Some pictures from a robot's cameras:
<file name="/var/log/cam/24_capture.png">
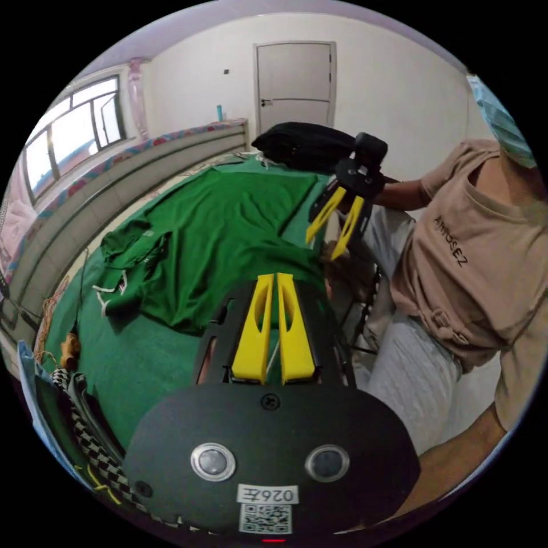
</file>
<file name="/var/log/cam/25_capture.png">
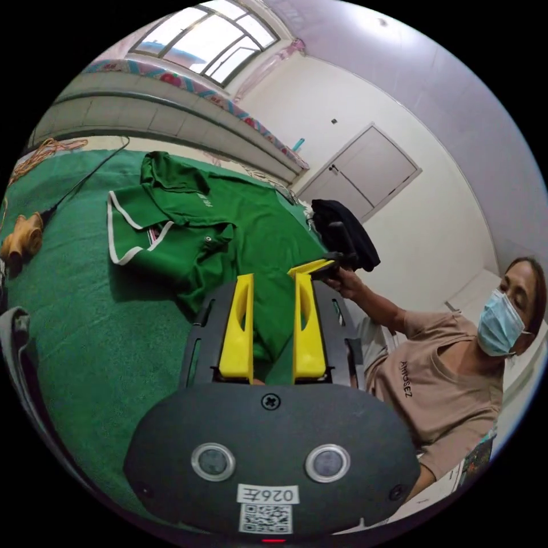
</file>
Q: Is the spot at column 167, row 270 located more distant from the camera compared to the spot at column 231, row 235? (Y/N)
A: N.
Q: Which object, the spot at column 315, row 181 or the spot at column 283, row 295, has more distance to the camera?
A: The spot at column 315, row 181.
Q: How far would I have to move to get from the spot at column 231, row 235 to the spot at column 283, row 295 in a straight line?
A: 20.6 centimetres.
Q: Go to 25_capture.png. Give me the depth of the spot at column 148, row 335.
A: 18.0 centimetres.
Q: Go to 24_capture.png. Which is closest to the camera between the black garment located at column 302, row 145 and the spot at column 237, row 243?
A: The spot at column 237, row 243.
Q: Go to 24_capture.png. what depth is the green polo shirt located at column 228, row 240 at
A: 44.0 centimetres.
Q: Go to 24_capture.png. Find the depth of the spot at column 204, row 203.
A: 59.5 centimetres.
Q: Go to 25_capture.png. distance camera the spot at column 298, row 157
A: 235.6 centimetres.
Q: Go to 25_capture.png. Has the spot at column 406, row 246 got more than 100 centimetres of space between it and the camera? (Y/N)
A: Y.
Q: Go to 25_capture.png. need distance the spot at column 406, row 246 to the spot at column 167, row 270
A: 317.6 centimetres.
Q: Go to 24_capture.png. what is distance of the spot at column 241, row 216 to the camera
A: 51.7 centimetres.
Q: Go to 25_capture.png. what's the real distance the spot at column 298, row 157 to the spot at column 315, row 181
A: 63.5 centimetres.
